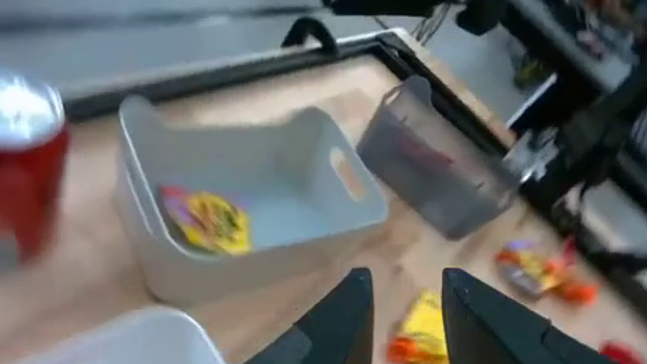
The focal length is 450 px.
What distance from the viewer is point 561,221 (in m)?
0.688

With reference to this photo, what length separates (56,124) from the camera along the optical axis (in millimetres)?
248

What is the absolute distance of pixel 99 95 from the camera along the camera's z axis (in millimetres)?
413

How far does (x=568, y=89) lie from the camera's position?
940 millimetres

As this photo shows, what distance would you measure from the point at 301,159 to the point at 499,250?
304 mm

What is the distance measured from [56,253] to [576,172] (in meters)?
0.652

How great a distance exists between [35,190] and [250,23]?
7.433ft

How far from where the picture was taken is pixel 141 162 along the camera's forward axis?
1.273 feet

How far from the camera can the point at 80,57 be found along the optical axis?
168.4 centimetres

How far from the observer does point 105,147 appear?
40.1cm

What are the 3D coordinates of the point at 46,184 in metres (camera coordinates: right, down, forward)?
(-0.150, 0.002, 0.260)

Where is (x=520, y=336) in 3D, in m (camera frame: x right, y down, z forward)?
(0.031, 0.024, 0.067)

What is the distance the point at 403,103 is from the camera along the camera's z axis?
62.9 centimetres

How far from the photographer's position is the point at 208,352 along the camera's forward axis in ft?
0.815

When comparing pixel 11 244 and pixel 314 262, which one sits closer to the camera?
pixel 11 244

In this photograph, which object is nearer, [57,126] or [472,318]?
[472,318]

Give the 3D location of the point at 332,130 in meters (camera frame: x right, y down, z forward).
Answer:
(0.010, -0.049, 0.442)

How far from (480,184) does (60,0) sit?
1.828m

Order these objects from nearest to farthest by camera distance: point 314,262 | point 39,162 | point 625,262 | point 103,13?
point 39,162
point 314,262
point 625,262
point 103,13

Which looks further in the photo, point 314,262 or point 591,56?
point 591,56

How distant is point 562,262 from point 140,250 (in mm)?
581

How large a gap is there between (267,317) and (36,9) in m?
1.827

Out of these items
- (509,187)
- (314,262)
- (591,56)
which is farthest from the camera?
(591,56)
